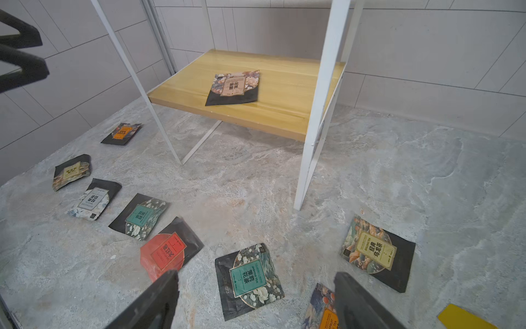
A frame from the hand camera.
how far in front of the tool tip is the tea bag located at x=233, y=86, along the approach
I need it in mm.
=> Approx. 272 mm
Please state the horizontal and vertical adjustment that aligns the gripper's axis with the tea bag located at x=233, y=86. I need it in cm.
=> 3.8 cm left, then 7.2 cm up
